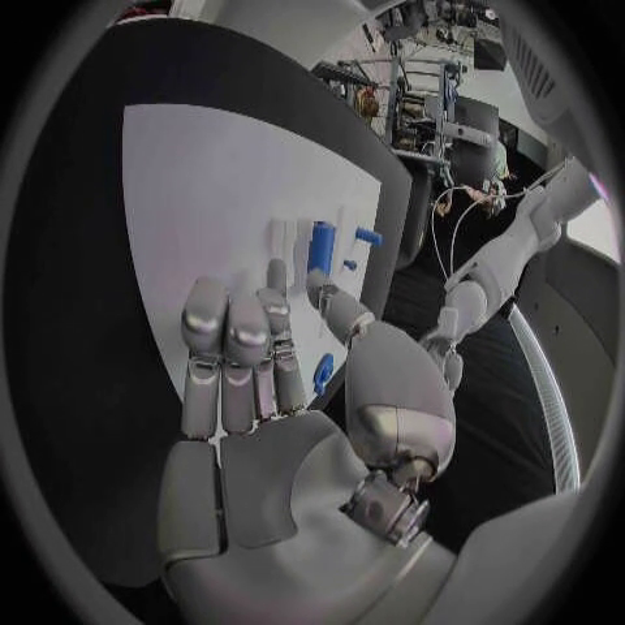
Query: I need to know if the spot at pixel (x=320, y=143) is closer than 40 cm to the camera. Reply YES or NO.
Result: YES
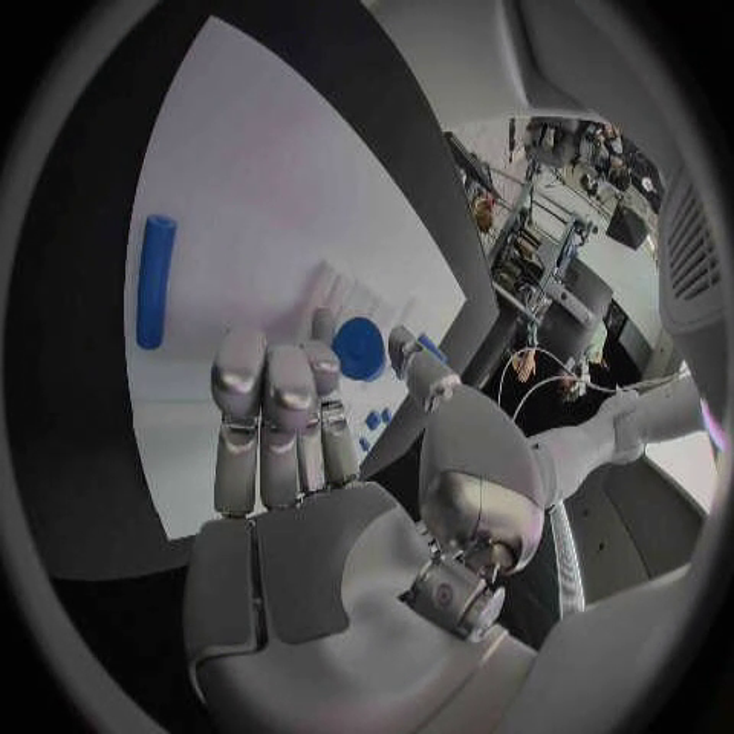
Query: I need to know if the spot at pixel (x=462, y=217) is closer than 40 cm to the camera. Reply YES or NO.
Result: YES
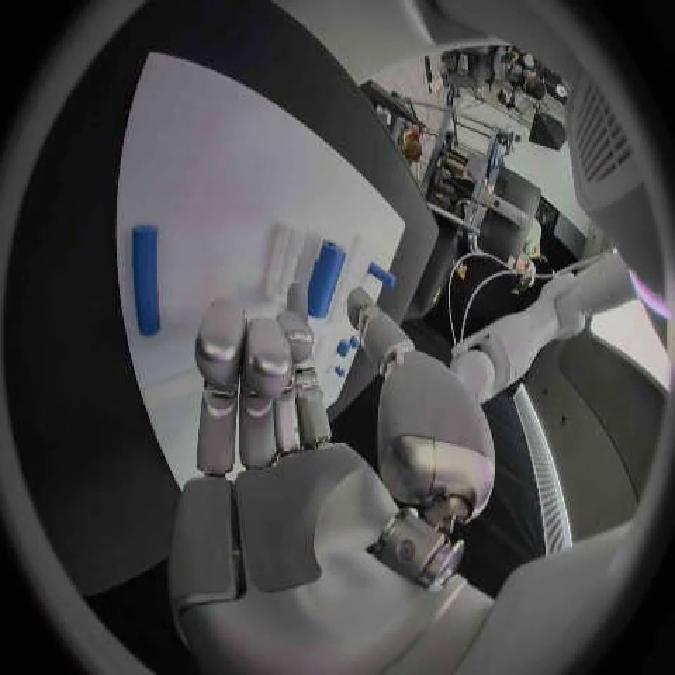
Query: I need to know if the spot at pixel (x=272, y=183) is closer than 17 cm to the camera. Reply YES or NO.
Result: YES
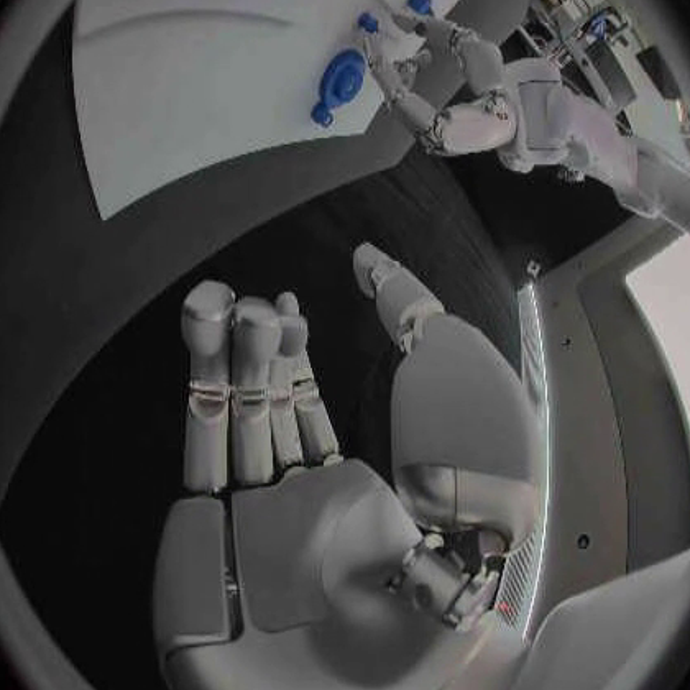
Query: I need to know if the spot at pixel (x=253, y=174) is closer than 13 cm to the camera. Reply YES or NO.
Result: NO
